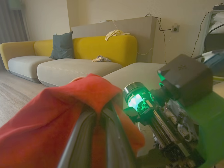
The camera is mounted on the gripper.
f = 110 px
How much is the distance from the spot at pixel x=32, y=43 to the yellow sofa at x=104, y=46? I need it in metres. A rough figure will do. -> 1.9
Of the two, the grey pillow at x=62, y=45 and the yellow sofa at x=104, y=46, which one is farther back? -> grey pillow
In terms of distance to the camera, which is greater: the spot at pixel x=146, y=49 or the spot at pixel x=6, y=71? -> spot at pixel x=6, y=71
